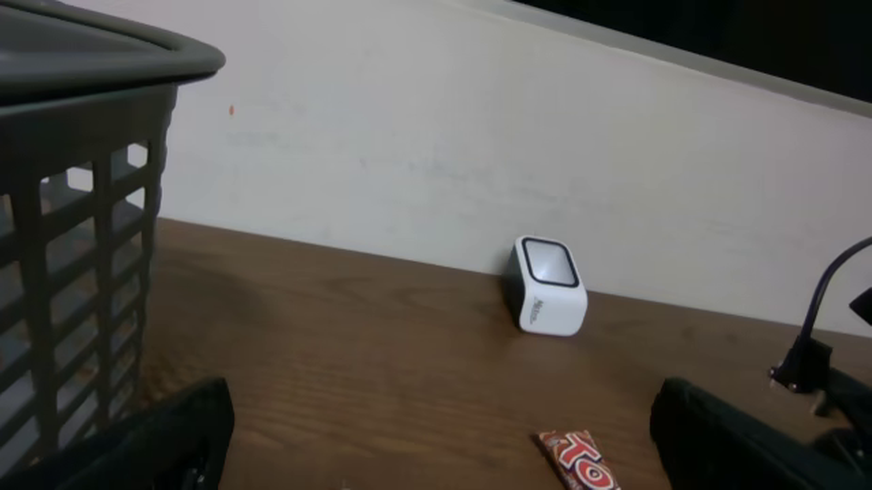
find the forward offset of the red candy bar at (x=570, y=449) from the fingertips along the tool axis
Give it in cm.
In the pointing direction, the distance still to close between the jaws and the red candy bar at (x=570, y=449) is 19.3 cm.
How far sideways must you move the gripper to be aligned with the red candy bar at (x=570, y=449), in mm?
The left-right offset of the red candy bar at (x=570, y=449) with respect to the end effector is 113 mm right.
